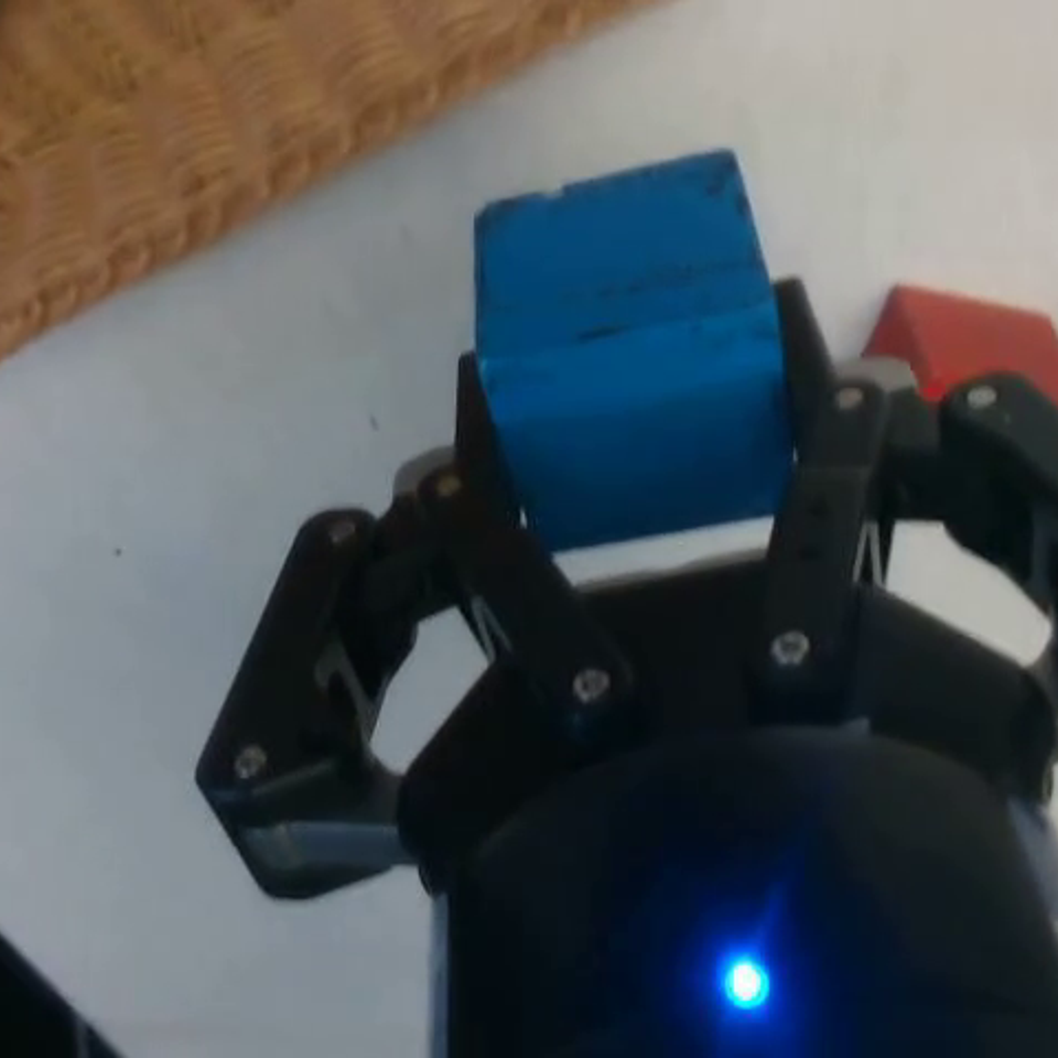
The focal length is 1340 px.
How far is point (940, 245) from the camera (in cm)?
40.2
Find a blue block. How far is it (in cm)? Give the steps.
Pixel: (631, 362)
Endpoints: (486, 386), (777, 326)
Size in the image = sqrt((777 - 486)^2 + (386 - 326)^2) = 297 px
True size: about 4.3 cm
Distance = focal length * true size / size in the image = 1340 * 4.3 / 297 = 19.4 cm
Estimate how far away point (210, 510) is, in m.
0.476
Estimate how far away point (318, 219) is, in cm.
40.2
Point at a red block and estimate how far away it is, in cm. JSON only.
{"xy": [953, 340], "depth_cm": 39.0}
